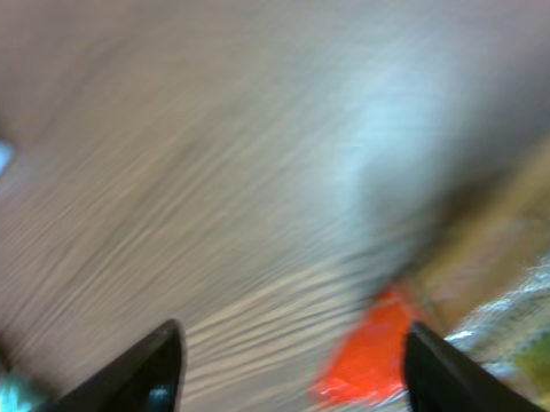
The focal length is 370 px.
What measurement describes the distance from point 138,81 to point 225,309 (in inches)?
7.21

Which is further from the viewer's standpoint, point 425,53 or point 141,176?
point 141,176

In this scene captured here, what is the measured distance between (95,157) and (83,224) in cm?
6.2

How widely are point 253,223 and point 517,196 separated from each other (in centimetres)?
16.0

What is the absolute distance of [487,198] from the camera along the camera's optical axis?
0.20 m

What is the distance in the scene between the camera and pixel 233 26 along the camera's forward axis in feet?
0.81

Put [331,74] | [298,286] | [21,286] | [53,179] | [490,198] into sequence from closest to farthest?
[490,198] < [331,74] < [298,286] < [53,179] < [21,286]

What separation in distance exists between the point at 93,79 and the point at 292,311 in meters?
0.24

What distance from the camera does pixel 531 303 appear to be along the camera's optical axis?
0.16m

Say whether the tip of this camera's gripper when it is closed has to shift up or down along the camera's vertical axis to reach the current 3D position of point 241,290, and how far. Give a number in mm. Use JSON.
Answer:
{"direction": "down", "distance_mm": 27}

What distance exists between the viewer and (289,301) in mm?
261

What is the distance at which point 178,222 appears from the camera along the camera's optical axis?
11.30 inches

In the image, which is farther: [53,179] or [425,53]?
[53,179]

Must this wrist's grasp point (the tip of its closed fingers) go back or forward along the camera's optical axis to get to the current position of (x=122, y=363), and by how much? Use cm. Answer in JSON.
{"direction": "back", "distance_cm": 2.4}

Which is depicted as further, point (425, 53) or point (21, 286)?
point (21, 286)

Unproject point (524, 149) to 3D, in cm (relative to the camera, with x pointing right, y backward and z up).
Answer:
(13.4, -19.2, 3.1)

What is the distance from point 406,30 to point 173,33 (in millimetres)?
158

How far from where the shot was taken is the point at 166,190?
0.941ft

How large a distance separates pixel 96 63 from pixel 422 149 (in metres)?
0.25

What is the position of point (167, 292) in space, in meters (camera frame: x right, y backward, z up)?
(-0.085, -0.301, -0.069)

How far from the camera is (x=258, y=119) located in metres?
0.25

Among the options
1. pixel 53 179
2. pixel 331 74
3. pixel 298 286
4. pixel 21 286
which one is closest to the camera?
pixel 331 74

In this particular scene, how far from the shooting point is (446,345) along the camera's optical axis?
0.247 feet

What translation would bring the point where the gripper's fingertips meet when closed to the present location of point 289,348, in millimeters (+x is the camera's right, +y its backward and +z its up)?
(6, -172, -68)

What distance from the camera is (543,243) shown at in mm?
153

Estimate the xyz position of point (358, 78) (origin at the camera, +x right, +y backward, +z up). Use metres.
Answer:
(0.050, -0.220, 0.077)

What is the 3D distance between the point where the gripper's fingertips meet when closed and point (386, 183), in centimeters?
15.1
